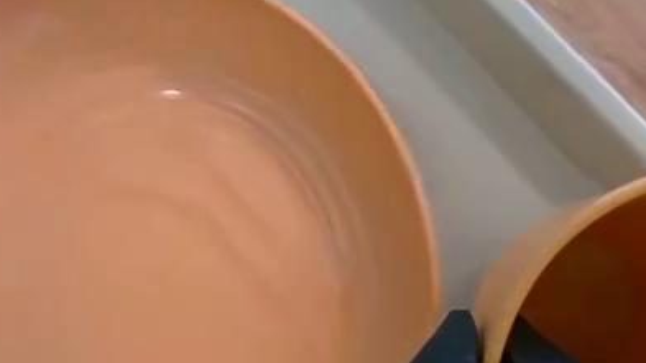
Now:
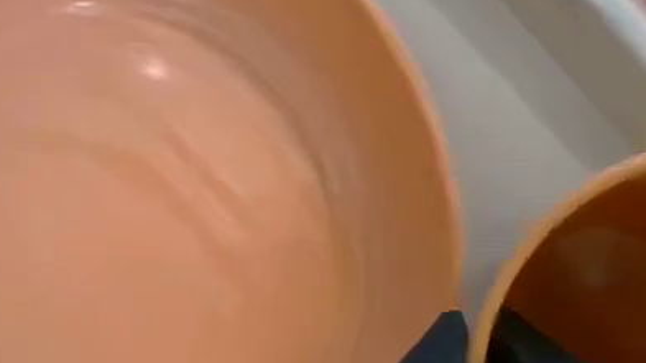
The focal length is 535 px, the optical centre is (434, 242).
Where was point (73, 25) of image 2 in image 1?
[156, 106]
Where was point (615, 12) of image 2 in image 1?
[594, 90]
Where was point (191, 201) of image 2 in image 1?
[234, 248]
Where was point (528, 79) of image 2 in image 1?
[523, 148]
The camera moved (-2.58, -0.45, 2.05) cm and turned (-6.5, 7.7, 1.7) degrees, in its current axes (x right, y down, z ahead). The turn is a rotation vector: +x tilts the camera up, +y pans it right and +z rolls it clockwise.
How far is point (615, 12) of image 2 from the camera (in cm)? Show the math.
Same point in image 1: (594, 90)
Lens distortion: small
Without the rotation = (594, 90) rotated by (6.5, -7.7, -1.7) degrees = (517, 24)
Disparity in x = 517 - 615 = -98 px
Pixels from centre = 517 - 434 = 83 px
Depth = (focal length × move right - pixels from centre × move ahead) / disparity = (535 × (-2.58) - 83 × 2.05) / (-98) = (-1380.3 - 170.15) / (-98) = -1550.45 / (-98) = 15.8 cm
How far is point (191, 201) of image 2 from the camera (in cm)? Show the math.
Same point in image 1: (234, 248)
Lens distortion: small
Without the rotation = (234, 248) rotated by (6.5, -7.7, -1.7) degrees = (145, 193)
Disparity in x = 145 - 191 = -46 px
Pixels from centre = 145 - 434 = -289 px
Depth = (focal length × move right - pixels from centre × move ahead) / disparity = (535 × (-2.58) - (-289) × 2.05) / (-46) = (-1380.3 - (-592.45)) / (-46) = -787.85 / (-46) = 17.1 cm
